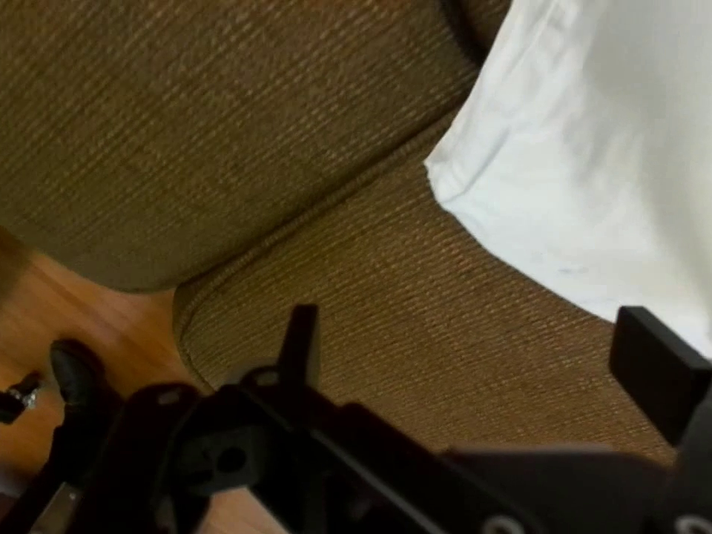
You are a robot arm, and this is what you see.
- larger camera distance the point at (253, 270) or the towel seen at (661, 185): the point at (253, 270)
- relative depth the point at (21, 70) wrt the point at (564, 233): 37 mm
- line length the point at (53, 130) to the towel seen at (661, 185): 262 mm
- farther item, the point at (576, 478) vs the point at (176, 86): the point at (176, 86)
- the point at (564, 233)–the point at (253, 270) distance: 176 mm
- camera range to the point at (505, 458): 94 mm
- measured depth of the point at (53, 130): 258 mm
- Euclidean distance the point at (21, 70) to the point at (505, 458): 254 mm
